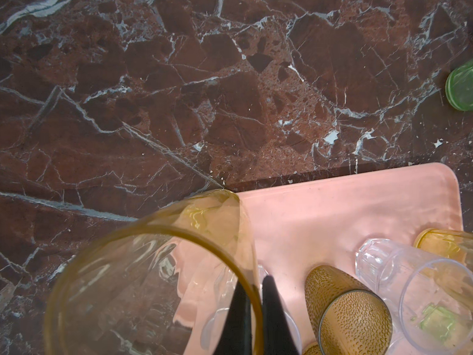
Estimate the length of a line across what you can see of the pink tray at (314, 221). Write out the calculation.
True size: about 27.4 cm
Opposite edges: (268, 271), (461, 213)
Size in the image = sqrt((461 - 268)^2 + (271 - 213)^2) = 202 px
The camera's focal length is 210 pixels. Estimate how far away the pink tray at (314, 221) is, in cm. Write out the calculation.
Distance = focal length * true size / size in the image = 210 * 27.4 / 202 = 28.5 cm
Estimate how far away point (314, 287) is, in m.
0.224
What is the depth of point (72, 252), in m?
0.241
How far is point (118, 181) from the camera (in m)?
0.246
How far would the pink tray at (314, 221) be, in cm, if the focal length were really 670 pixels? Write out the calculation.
Distance = focal length * true size / size in the image = 670 * 27.4 / 202 = 90.9 cm
